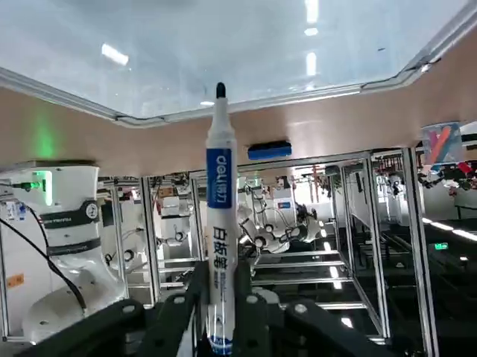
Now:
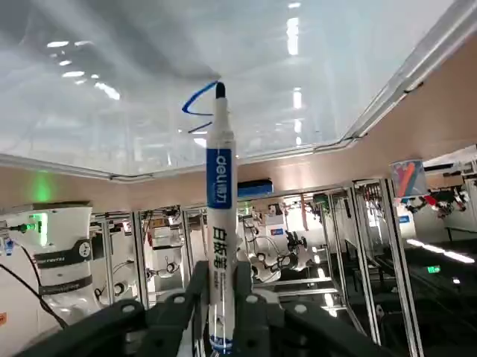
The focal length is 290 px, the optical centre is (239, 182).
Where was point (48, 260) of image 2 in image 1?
[55, 220]
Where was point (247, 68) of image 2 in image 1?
out of view
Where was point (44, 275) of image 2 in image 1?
[51, 236]
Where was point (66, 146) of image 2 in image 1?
[55, 53]
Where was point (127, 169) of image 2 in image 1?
[135, 108]
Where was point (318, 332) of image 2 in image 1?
on the gripper
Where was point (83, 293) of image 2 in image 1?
[91, 255]
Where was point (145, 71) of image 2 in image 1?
out of view
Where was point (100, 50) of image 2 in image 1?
out of view
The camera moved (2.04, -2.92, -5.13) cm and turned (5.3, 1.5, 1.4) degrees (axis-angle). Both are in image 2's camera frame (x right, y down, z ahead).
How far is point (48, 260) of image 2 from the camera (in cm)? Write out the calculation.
Same point in image 1: (55, 220)
Lens distortion: small
Corrected for the turn = (55, 220) rotated by (-5.3, -1.5, -1.4) degrees = (42, 253)
Shift in y = 253 - 260 = -7 px, too small to triangulate
Depth by eye ≈ 67.7 cm
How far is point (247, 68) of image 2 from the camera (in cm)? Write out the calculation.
Same point in image 1: out of view, so can't triangulate
Depth by eye ≈ 13.3 cm
